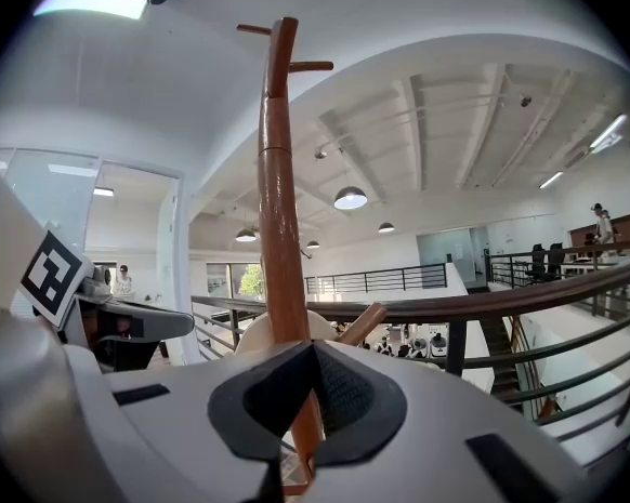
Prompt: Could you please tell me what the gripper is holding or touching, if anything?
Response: A brown wooden pole with pegs

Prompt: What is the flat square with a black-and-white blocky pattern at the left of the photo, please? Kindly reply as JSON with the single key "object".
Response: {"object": "fiducial marker"}

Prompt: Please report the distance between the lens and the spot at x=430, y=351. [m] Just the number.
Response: 3.81

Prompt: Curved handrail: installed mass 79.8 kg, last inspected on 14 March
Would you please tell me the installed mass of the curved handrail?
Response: 79.8 kg

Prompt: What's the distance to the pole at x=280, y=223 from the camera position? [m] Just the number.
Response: 0.12

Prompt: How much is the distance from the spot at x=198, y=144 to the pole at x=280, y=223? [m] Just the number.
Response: 2.49

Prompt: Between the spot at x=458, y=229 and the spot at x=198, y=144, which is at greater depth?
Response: spot at x=458, y=229

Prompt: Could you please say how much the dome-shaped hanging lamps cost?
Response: Can't tell from the photo

